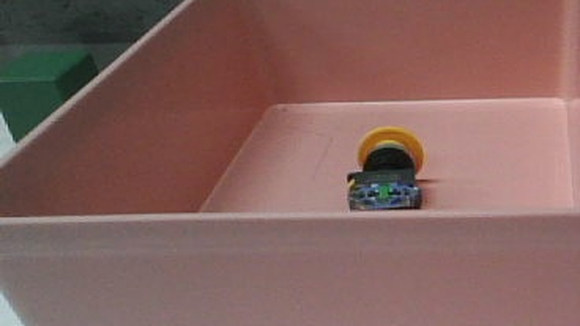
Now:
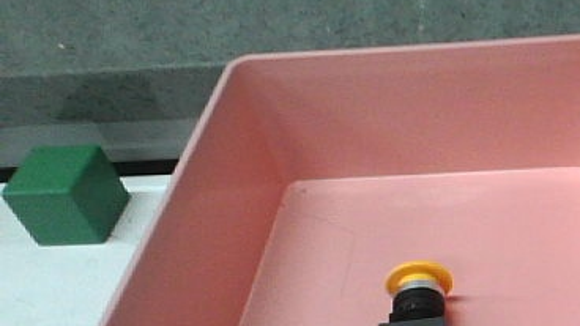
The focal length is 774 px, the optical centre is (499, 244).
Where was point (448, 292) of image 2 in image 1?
[419, 167]
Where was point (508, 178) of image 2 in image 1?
[484, 102]
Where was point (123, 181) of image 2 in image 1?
hidden
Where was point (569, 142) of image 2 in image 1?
[546, 70]
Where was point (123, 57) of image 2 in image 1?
out of view
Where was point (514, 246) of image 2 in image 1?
[487, 147]
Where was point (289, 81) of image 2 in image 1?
out of view
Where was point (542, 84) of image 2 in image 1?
[519, 0]
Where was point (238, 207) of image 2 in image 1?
[218, 90]
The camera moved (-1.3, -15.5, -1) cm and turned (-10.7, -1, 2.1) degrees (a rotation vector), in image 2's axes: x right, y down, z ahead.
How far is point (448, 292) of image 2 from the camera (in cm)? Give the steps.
Match in image 1: (419, 167)
Lens distortion: small
Corrected for the turn = (419, 167) rotated by (10.7, 1, -2.1) degrees = (424, 20)
Disparity in y = 20 - 292 = -272 px
Pixels from centre = 20 - 244 = -224 px
Depth = (focal length * move down - pixels from centre * move ahead) / disparity = (774 * (-15.5) - (-224) * (-1)) / (-272) = (-11997 - 224) / (-272) = -12221 / (-272) = 44.9 cm
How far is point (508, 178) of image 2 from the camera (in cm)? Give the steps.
Match in image 1: (484, 102)
Lens distortion: small
Corrected for the turn = (484, 102) rotated by (10.7, 1, -2.1) degrees = (489, -54)
Disparity in y = -54 - 178 = -232 px
Pixels from centre = -54 - 244 = -298 px
Depth = (focal length * move down - pixels from centre * move ahead) / disparity = (774 * (-15.5) - (-298) * (-1)) / (-232) = (-11997 - 298) / (-232) = -12295 / (-232) = 53.0 cm
